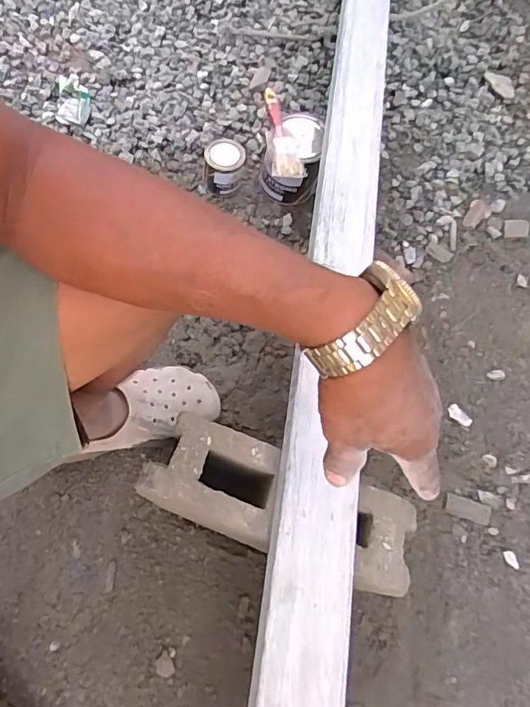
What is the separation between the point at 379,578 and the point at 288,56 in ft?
3.33

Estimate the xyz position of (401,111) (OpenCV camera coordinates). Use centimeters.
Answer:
(28.6, -51.9, 104.0)

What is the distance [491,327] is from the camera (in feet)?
3.02

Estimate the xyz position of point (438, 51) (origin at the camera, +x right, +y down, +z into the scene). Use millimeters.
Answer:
(391, -694, 1104)

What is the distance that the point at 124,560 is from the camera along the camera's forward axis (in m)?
0.69

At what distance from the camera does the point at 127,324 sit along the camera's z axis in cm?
36.3

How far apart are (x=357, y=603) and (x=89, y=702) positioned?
35.7 cm

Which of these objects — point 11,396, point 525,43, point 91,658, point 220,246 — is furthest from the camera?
point 525,43

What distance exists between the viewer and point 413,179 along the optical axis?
0.99 m

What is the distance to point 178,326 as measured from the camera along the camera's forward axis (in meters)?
0.83

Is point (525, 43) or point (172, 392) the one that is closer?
point (172, 392)

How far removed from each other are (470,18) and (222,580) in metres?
1.32

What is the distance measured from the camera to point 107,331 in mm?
356

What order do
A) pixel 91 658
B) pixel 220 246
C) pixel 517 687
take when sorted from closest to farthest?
pixel 220 246
pixel 91 658
pixel 517 687

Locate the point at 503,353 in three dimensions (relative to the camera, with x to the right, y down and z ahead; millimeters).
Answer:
(394, -10, 911)

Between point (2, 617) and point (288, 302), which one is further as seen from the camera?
point (2, 617)

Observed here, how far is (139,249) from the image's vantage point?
0.27 metres

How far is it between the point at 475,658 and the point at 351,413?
60.1 cm

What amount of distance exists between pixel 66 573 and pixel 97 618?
68 millimetres

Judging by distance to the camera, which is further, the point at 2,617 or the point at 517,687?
the point at 517,687

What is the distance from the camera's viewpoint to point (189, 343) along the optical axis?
821 millimetres

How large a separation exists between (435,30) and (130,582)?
126.8 cm

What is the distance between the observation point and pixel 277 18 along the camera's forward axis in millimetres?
1060
